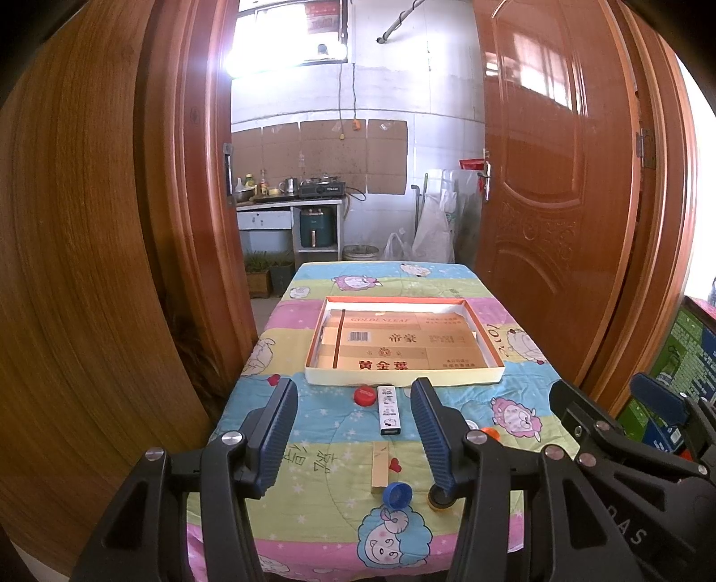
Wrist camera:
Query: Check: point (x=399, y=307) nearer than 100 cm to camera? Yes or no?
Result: Yes
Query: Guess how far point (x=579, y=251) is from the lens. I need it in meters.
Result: 0.557 m.
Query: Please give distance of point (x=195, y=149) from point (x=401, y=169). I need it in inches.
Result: Around 84.6 in, point to point.
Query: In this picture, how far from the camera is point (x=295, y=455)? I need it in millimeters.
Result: That's 285 mm.
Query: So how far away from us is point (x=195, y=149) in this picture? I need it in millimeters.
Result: 256 mm, roughly.
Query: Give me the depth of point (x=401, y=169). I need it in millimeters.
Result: It's 2063 mm away.
